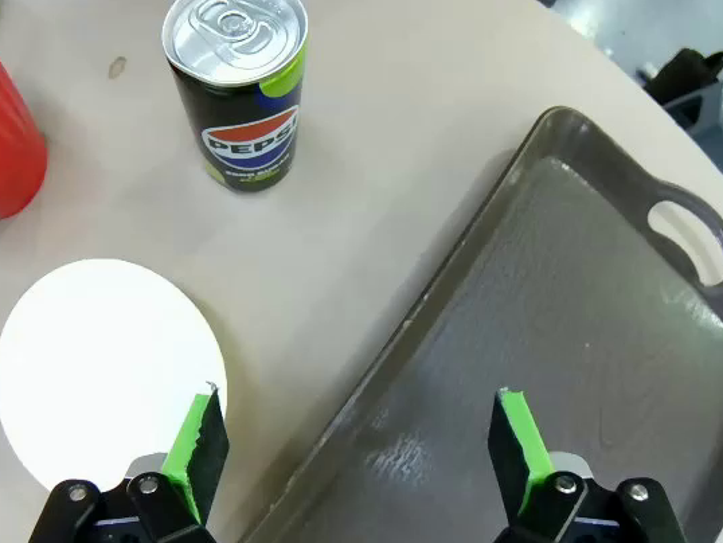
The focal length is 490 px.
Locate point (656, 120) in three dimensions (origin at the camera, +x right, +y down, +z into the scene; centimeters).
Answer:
(21.7, -11.0, 30.1)

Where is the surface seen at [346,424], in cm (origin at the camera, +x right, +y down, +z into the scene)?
(-0.7, 7.5, 23.4)

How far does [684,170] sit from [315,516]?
0.335 meters

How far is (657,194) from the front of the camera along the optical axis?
26.7 centimetres

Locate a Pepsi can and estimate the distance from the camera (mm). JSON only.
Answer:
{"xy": [241, 82], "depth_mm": 144}

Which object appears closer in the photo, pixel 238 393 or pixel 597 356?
pixel 238 393

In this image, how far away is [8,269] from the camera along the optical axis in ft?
0.744

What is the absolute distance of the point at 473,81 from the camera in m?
0.282

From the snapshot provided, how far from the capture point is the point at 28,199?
23.1 centimetres

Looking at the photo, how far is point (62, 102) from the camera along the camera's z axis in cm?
24.5

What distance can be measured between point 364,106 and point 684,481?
327 mm

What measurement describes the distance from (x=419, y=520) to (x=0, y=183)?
0.913ft

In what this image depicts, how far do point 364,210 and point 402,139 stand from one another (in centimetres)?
4.8

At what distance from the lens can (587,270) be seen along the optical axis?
0.895ft

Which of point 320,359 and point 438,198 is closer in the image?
point 320,359

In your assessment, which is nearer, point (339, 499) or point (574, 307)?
point (339, 499)

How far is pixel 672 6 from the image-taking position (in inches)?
54.88

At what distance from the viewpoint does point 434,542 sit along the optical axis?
9.26 inches
